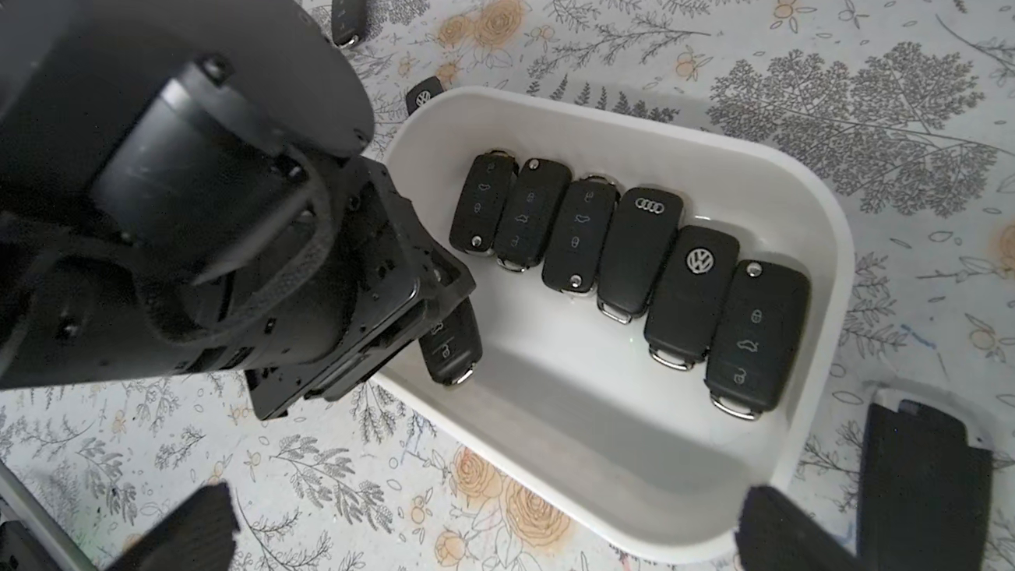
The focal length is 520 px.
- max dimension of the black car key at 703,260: 0.068 meters
